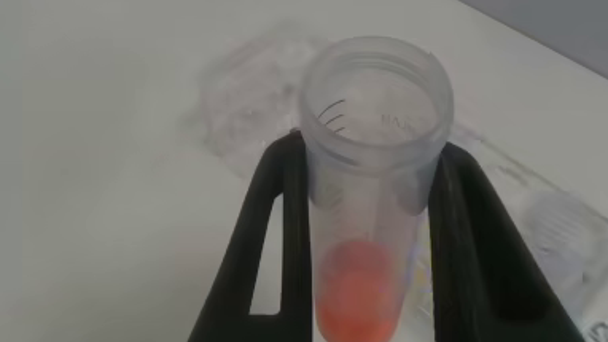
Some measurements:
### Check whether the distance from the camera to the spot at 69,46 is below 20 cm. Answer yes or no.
no

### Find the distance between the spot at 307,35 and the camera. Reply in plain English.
The spot at 307,35 is at a depth of 44.6 cm.

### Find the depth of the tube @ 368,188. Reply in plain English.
The depth of the tube @ 368,188 is 11.5 cm.

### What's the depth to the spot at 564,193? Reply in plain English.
The spot at 564,193 is at a depth of 33.4 cm.

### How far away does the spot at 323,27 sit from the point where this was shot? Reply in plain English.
Along the camera's viewing axis, the spot at 323,27 is 45.1 cm out.

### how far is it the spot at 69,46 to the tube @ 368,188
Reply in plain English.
Between the spot at 69,46 and the tube @ 368,188, the distance is 42.0 cm.

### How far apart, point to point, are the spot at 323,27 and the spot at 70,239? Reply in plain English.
The real-world distance between the spot at 323,27 and the spot at 70,239 is approximately 26.3 cm.

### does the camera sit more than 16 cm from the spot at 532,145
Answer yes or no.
yes

